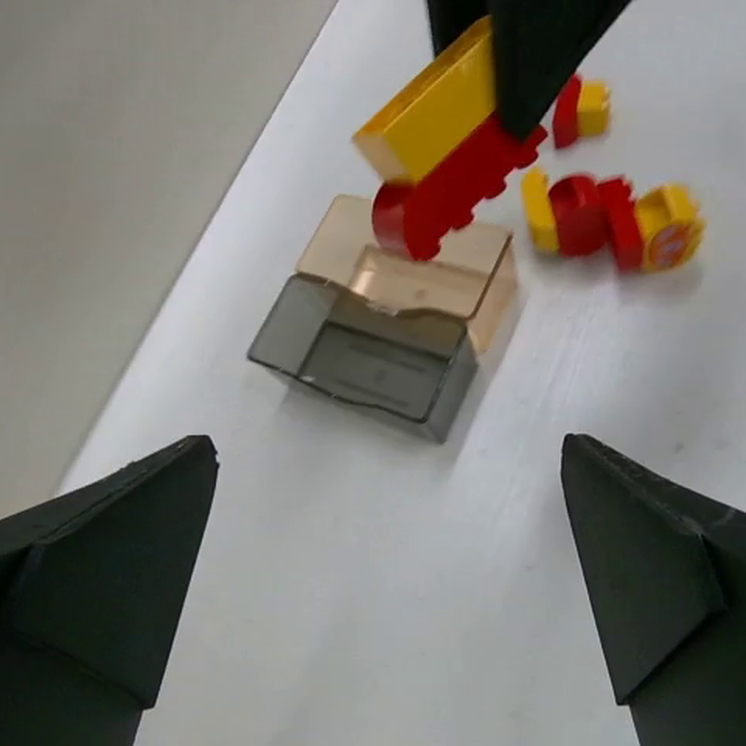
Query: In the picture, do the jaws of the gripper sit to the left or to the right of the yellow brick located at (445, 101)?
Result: left
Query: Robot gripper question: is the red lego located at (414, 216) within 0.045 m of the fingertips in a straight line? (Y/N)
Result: N
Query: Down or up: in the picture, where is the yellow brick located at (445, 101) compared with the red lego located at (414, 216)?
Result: up
